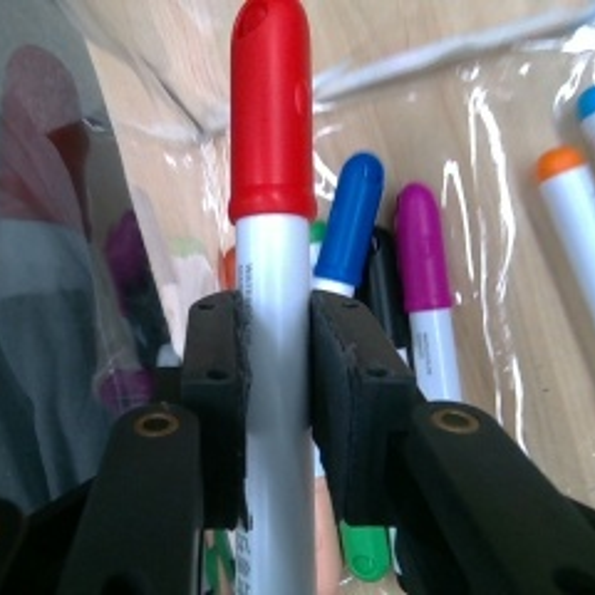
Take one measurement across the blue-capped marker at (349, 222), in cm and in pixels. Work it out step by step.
Real size ≈ 1.6 cm
Edge pixels: (328, 217), (371, 228)
Size in pixels = √((371 − 328)² + (228 − 217)²) = 44 px
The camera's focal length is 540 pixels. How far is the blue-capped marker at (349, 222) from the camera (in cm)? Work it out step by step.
Depth = focal length × real size ÷ size in pixels = 540 × 1.6 ÷ 44 = 19.6 cm
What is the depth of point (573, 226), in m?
0.18
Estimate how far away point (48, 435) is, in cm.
26.0
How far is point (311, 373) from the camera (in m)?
0.11
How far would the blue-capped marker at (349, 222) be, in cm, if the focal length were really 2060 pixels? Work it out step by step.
Depth = focal length × real size ÷ size in pixels = 2060 × 1.6 ÷ 44 = 74.9 cm
